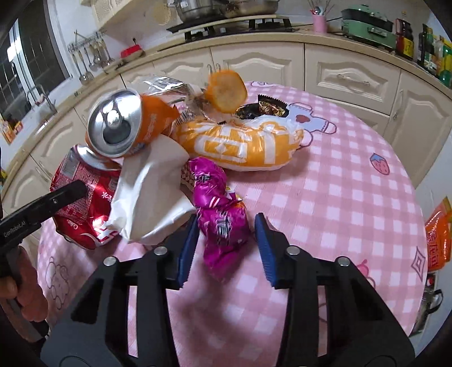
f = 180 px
**The purple wrapper is where the napkin near (149, 205) has to end up. Which way does it move, left or right?
a. right b. left**
a

**Can you confirm whether the purple wrapper is wider than 80 millimeters?
a. Yes b. No**
b

